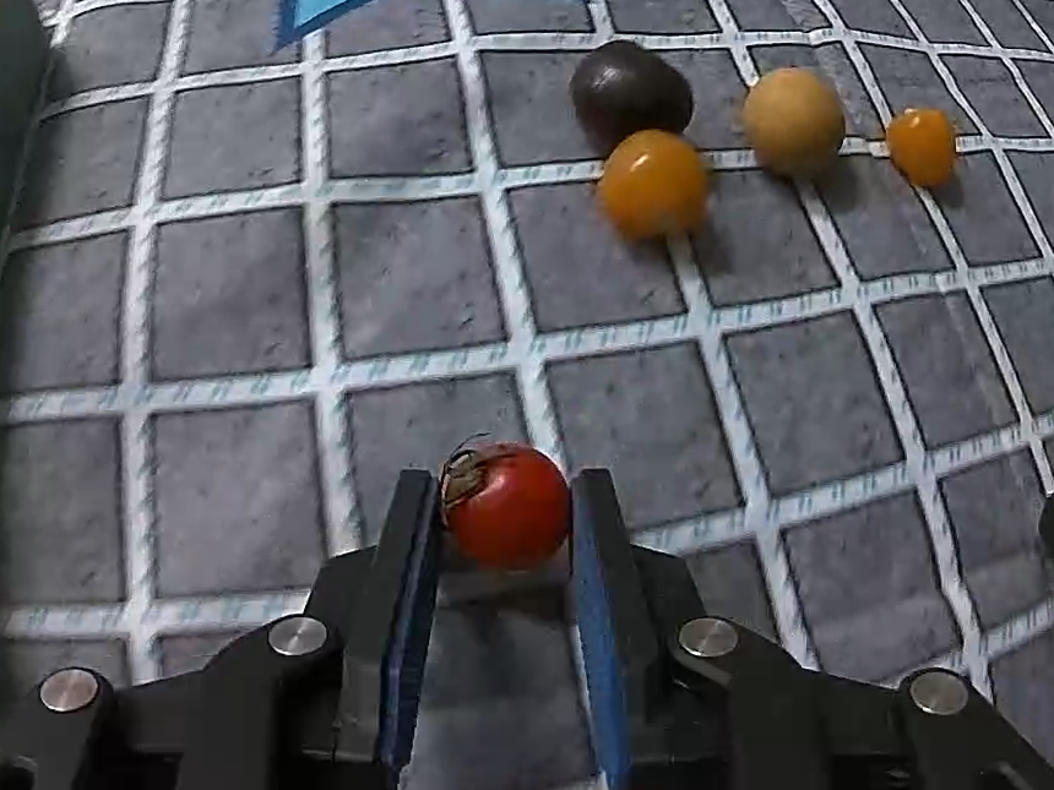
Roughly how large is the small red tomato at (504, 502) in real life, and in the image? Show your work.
Real size ≈ 2.0 cm
Endpoints: (504, 442), (504, 572)
Size in pixels = 572 − 442 = 130 px
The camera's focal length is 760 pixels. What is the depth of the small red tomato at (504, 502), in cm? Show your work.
Depth = focal length × real size / size in pixels = 760 × 2.0 / 130 = 11.7 cm
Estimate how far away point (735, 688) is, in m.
0.070
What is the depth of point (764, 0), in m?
0.214
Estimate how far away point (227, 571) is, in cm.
12.3
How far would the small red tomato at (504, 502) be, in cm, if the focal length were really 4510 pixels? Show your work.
Depth = focal length × real size / size in pixels = 4510 × 2.0 / 130 = 69.4 cm
